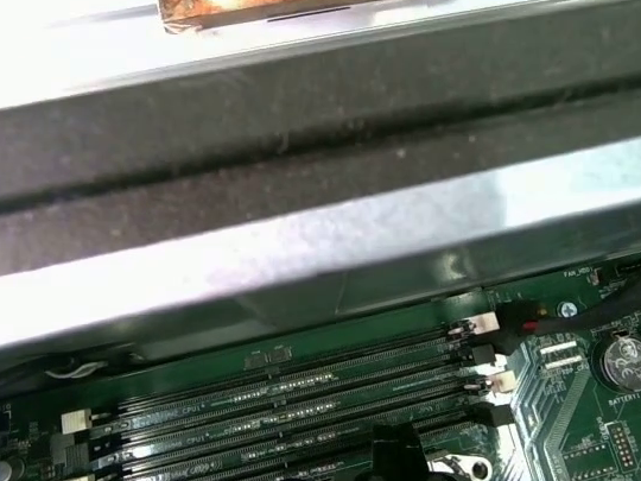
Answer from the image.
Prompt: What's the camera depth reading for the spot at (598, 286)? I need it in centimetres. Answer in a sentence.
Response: That's 18.7 centimetres.

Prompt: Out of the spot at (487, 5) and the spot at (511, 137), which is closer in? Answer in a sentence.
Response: I'd say the spot at (511, 137).

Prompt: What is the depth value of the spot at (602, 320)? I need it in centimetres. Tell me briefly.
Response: 13.1 centimetres or so.

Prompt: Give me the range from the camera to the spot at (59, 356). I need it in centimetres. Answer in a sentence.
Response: It's 14.7 centimetres away.

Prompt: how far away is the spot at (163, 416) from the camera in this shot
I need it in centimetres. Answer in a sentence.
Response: Its depth is about 17.2 centimetres.

